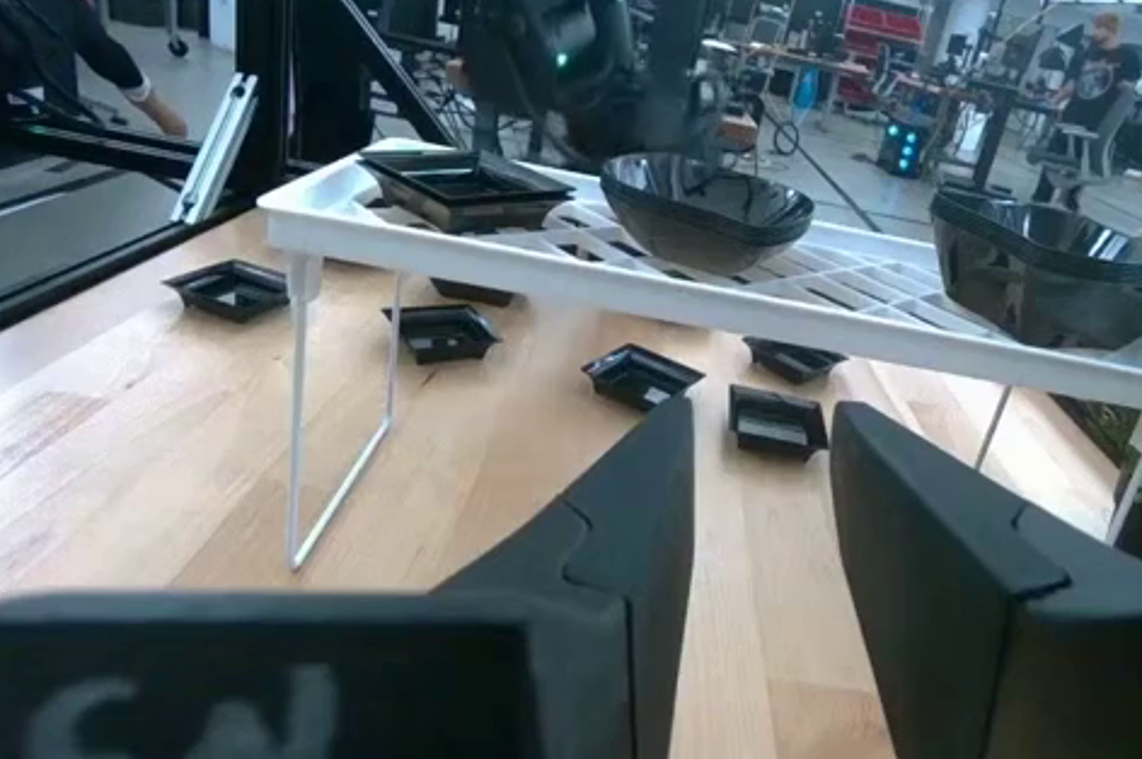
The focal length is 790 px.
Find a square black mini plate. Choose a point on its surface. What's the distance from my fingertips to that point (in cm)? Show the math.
Where the fingertips would meet: at (764, 460), depth: about 10.9 cm
Square black mini plate: at (635, 375), depth: about 49.2 cm
Forward = object depth - fingertip depth = 49.2 - 10.9 = 38.3 cm
Right of the fingertips: about -4.4 cm
Down from the fingertips: about 1.2 cm
Total distance = sqrt(forward^2 + right^2 + down^2) = sqrt(38.3^2 + (-4.4)^2 + 1.2^2) = 38.6 cm
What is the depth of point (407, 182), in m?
0.283
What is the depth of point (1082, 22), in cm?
387.1
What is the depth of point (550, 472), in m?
0.390
